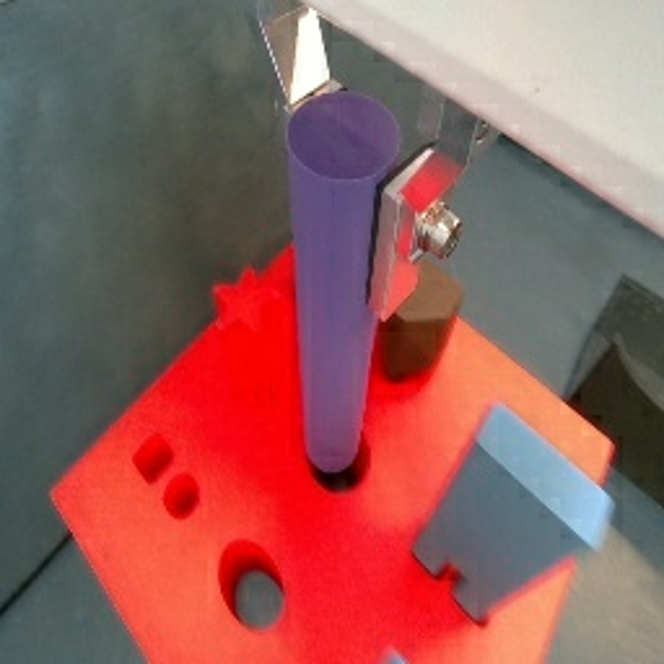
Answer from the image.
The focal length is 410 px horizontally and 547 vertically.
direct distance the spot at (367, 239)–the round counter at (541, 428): Round counter not found.
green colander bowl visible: Nope.
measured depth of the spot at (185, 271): 29.1 cm.
